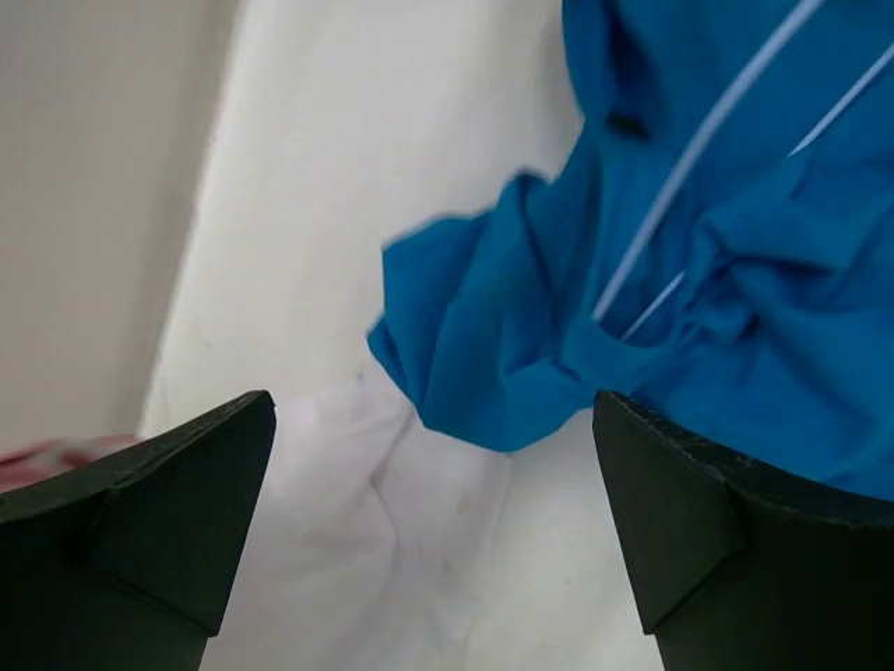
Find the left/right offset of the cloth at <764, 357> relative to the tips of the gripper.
The horizontal offset in the image from the tool tip to the cloth at <764, 357> is 136 millimeters right.

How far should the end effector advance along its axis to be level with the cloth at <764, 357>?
For the fingertips to be even with the cloth at <764, 357>, the arm must advance 55 millimeters.

